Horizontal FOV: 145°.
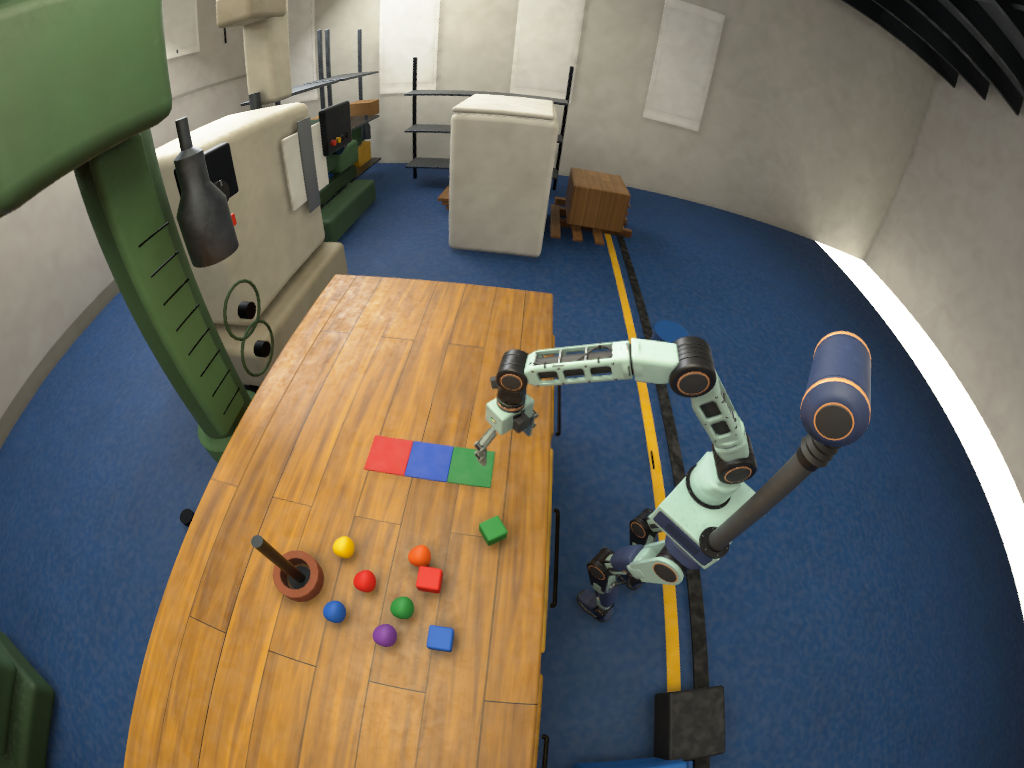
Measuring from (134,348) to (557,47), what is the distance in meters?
6.21

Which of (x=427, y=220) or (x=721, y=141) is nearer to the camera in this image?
(x=427, y=220)

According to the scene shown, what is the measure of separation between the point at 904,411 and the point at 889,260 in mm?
4600

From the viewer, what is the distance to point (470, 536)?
3.454ft

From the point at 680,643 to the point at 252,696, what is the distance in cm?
178.8

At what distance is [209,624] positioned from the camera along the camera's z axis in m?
0.75

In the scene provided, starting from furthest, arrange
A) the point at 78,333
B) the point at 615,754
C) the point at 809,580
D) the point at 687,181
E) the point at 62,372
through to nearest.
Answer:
the point at 687,181 → the point at 78,333 → the point at 62,372 → the point at 809,580 → the point at 615,754

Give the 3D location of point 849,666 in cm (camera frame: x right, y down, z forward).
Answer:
(195.3, 163.5, 134.5)

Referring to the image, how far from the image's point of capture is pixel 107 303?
292.4cm

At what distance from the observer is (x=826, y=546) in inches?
74.97

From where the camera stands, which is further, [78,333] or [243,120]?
[78,333]

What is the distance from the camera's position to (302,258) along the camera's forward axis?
2743 millimetres

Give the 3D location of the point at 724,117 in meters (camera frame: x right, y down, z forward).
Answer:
(3.251, -4.077, 4.671)

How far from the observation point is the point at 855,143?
4.30m

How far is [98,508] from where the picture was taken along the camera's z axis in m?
1.56

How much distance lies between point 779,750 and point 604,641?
1205mm

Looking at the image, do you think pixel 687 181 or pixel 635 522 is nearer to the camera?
pixel 635 522

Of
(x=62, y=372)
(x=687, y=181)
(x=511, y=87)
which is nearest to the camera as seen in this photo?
(x=62, y=372)

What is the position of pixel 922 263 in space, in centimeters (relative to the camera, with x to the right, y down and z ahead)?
(717.1, -210.5, 424.1)

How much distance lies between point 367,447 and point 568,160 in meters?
5.87

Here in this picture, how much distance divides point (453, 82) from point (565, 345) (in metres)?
4.71

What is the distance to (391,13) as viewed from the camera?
3905mm

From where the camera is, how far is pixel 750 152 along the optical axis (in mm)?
4985
